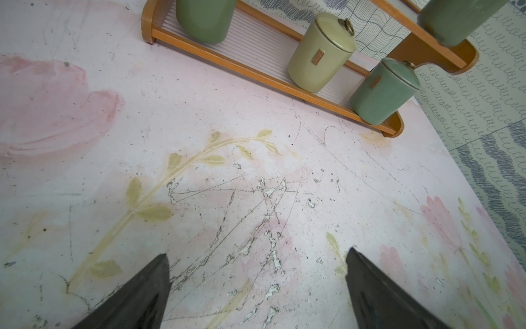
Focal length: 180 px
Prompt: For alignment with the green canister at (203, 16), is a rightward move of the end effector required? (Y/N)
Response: N

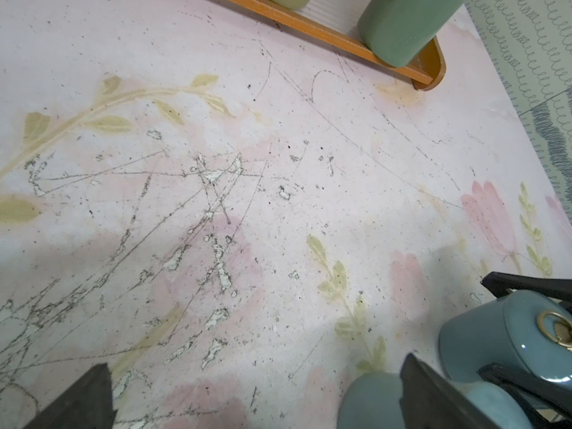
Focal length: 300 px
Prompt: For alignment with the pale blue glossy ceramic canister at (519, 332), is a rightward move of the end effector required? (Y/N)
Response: Y

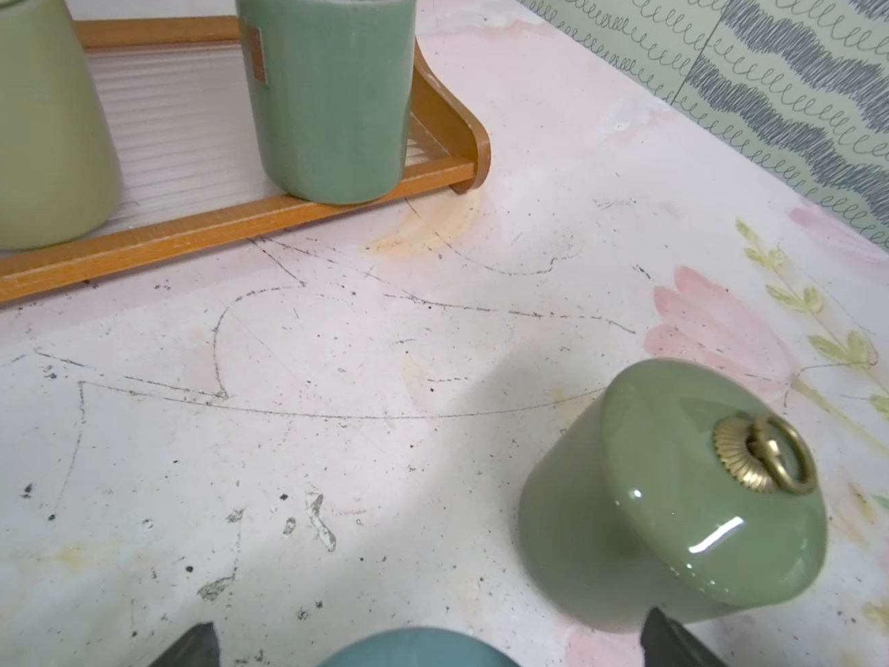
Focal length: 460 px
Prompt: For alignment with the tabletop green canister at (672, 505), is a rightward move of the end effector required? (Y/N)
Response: Y

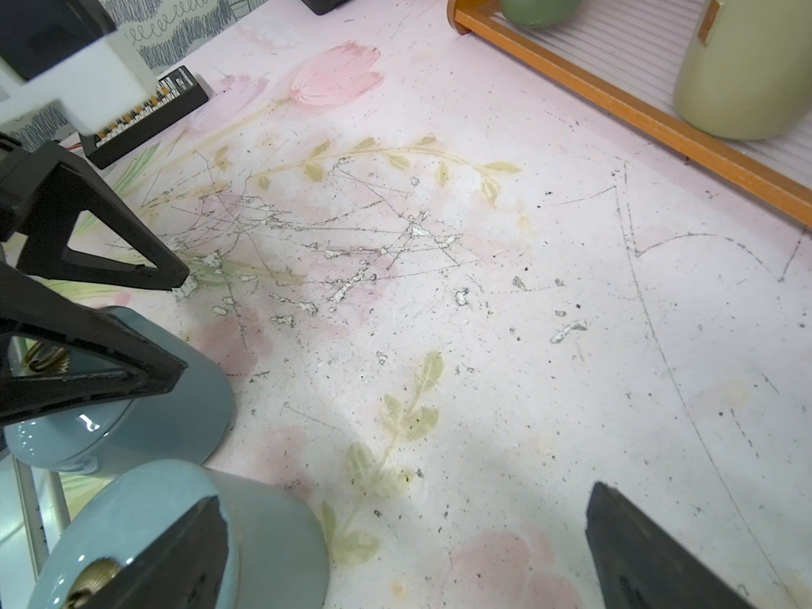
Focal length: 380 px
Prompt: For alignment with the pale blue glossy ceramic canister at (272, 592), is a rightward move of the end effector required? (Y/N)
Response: N

